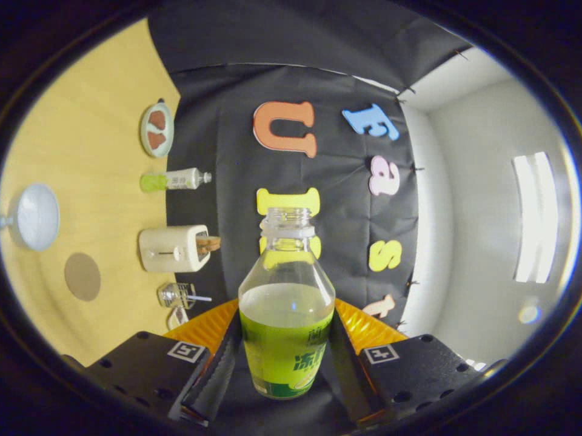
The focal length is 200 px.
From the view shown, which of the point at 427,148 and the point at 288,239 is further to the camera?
the point at 427,148

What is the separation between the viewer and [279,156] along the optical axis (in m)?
0.76

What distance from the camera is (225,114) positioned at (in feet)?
2.15

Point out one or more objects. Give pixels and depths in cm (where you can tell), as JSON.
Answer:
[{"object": "small handle", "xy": [6, 220]}, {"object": "green-and-white tube", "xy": [174, 180], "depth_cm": 43.4}, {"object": "light wooden desk", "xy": [77, 152]}, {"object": "flat round brown coaster", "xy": [82, 277]}, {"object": "small clear glass jar", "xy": [176, 295]}]

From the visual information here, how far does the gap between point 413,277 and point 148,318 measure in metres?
1.36

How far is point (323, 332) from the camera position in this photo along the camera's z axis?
0.10m

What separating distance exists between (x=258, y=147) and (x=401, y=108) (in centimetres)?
101.3

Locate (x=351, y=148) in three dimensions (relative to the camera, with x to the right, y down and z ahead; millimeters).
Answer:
(291, -389, 857)

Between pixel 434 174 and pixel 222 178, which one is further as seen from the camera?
pixel 434 174

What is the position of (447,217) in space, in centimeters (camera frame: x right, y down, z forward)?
(113.8, -1.1, 107.4)

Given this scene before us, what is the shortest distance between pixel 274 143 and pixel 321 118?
10.91 inches

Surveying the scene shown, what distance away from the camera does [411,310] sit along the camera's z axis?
1089mm

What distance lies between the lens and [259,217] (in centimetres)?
75.9

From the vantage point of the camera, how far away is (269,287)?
0.10 metres

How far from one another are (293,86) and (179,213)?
2.681ft

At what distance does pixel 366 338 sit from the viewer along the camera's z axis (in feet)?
0.26

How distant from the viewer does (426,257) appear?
1.06 metres

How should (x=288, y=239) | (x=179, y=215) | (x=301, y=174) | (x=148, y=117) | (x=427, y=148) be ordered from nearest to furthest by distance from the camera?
(x=288, y=239), (x=148, y=117), (x=179, y=215), (x=301, y=174), (x=427, y=148)
